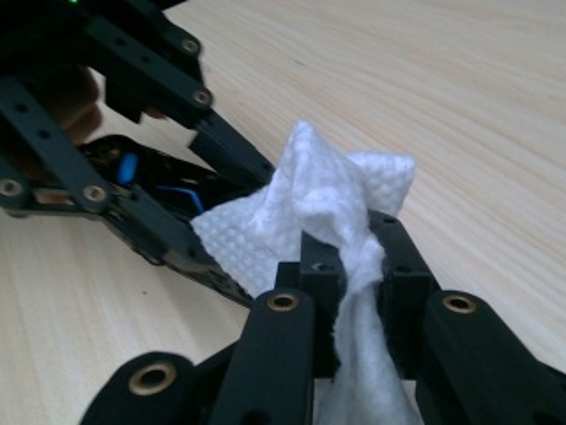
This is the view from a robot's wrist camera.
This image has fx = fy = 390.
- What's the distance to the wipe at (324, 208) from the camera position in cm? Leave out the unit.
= 8.5
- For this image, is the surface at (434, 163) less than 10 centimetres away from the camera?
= nope
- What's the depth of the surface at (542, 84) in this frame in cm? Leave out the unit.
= 23.8
